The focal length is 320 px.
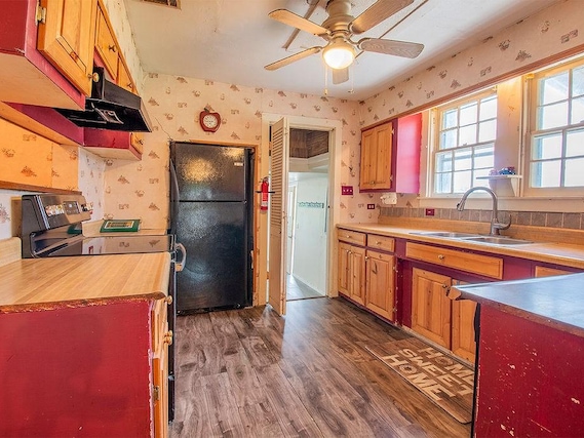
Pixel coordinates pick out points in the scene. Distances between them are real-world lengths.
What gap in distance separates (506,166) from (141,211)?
3229 millimetres

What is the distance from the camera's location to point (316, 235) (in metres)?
4.40

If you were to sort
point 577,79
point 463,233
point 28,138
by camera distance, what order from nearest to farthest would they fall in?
point 28,138 < point 577,79 < point 463,233

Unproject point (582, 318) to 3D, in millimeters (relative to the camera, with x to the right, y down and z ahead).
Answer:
(695, 239, 782)

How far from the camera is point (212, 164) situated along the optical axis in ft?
10.7

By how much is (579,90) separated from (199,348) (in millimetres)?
3203

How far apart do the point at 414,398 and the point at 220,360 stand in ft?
4.19

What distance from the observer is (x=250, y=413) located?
1.71m

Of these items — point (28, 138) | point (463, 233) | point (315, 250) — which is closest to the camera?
point (28, 138)

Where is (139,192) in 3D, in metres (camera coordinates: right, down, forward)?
(-1.50, -0.26, 3.11)

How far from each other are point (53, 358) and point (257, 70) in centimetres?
288

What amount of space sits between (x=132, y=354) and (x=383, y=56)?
2.88 m

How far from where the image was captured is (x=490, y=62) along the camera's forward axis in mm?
2439

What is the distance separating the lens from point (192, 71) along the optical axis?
3089 millimetres

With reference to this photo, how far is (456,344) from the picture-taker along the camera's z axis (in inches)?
89.8

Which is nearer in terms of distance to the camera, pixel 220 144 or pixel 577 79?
pixel 577 79

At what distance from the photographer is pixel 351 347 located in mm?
2509

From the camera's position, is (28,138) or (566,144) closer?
(28,138)

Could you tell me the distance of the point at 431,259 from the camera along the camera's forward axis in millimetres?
2445

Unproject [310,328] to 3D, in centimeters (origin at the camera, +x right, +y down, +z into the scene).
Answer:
(16, 98, 287)

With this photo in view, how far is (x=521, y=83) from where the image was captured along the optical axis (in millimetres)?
2409

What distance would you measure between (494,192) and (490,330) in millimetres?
2051

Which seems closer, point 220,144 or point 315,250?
point 220,144
